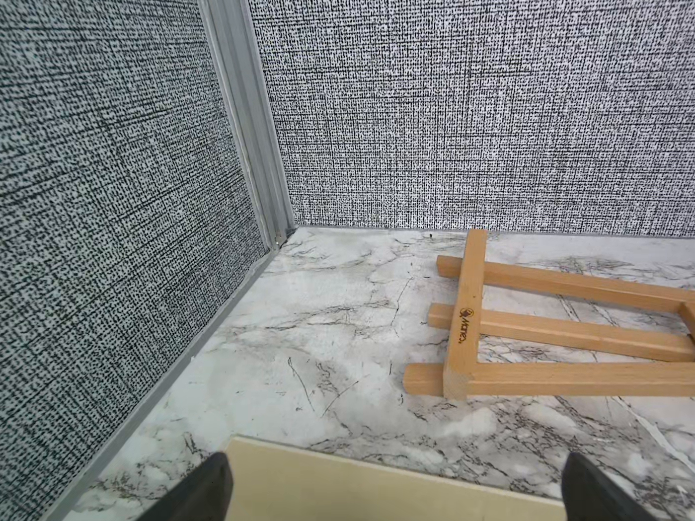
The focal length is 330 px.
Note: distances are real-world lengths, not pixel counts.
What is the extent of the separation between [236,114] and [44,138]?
0.725ft

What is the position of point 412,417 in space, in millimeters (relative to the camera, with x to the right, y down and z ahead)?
(47, 105, 229)

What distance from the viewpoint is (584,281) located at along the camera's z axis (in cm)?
29.3

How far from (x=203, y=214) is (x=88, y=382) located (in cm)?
19.3

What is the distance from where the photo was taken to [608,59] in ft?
1.186

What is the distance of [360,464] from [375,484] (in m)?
0.015

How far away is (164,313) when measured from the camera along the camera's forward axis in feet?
1.198

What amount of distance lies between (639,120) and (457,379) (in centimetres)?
40.9

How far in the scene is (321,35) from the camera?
1.417 feet

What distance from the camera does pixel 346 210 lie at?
523mm

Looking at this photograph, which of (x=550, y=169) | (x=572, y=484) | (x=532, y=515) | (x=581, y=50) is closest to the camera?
(x=572, y=484)

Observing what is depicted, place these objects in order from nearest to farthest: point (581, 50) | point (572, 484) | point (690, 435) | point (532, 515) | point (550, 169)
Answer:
point (572, 484), point (532, 515), point (690, 435), point (581, 50), point (550, 169)

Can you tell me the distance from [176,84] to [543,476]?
438 mm

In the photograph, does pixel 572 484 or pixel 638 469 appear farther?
pixel 638 469

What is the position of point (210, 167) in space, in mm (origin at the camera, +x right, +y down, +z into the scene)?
(-159, -102, 427)

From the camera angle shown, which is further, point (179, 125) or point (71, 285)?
point (179, 125)

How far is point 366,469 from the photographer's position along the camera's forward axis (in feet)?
0.664

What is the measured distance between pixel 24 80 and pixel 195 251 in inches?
7.23

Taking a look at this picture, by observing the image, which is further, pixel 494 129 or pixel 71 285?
pixel 494 129

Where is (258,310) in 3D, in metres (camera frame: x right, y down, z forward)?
(-0.088, 0.048, 0.351)

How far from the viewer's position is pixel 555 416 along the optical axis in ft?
0.701

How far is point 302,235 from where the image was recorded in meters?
0.477

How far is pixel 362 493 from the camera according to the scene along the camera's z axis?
192 mm
